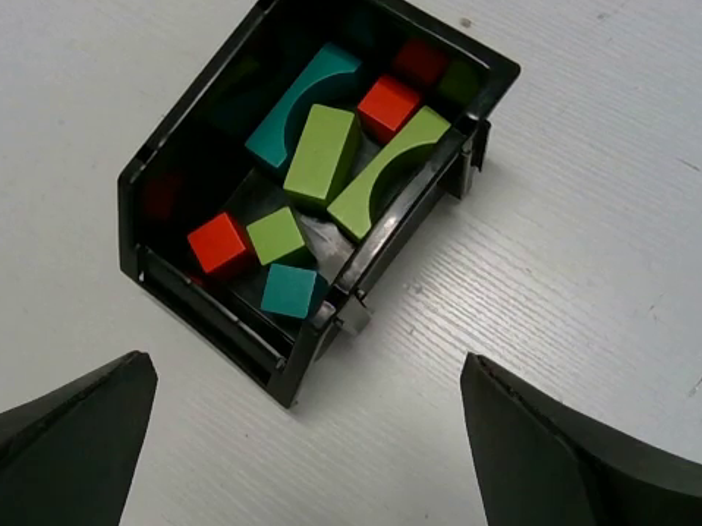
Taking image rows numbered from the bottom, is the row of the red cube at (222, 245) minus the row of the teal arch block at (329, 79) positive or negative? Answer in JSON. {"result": "negative"}
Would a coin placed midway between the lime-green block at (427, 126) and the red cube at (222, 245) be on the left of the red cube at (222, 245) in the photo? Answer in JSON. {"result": "no"}
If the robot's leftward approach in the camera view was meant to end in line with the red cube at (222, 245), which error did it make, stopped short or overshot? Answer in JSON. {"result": "stopped short"}
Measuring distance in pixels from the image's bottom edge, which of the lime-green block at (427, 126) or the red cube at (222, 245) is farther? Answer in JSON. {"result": "the lime-green block"}
